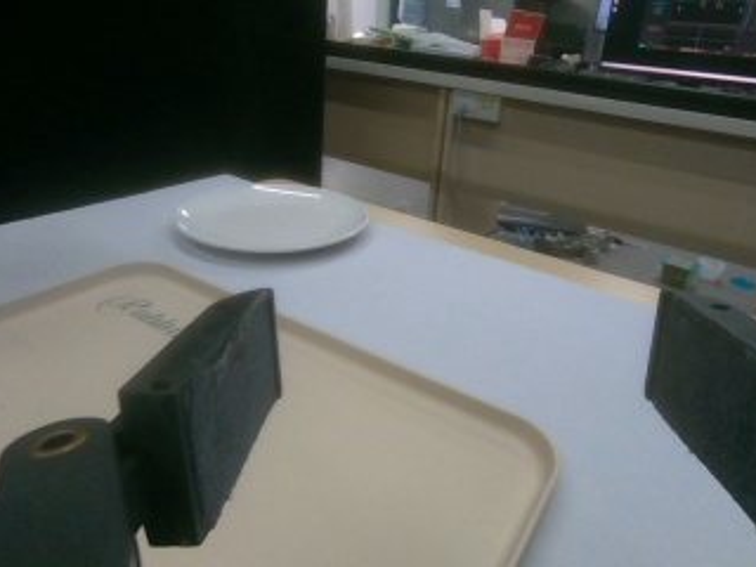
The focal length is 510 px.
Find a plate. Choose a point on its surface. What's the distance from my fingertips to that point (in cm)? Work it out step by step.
Where the fingertips would meet: pixel (455, 323), depth ≈ 11.2 cm
Plate: pixel (272, 220), depth ≈ 55.5 cm
Forward = object depth − fingertip depth = 55.5 − 11.2 = 44.3 cm
Right of the fingertips ≈ -16.2 cm
Down from the fingertips ≈ -7.8 cm
Total distance = √(forward² + right² + down²) = √(44.3² + (-16.2)² + (-7.8)²) = 47.8 cm
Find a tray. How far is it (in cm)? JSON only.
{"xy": [388, 461], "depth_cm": 27.2}
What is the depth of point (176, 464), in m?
0.065
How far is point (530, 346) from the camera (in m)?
0.387
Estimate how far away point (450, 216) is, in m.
1.906
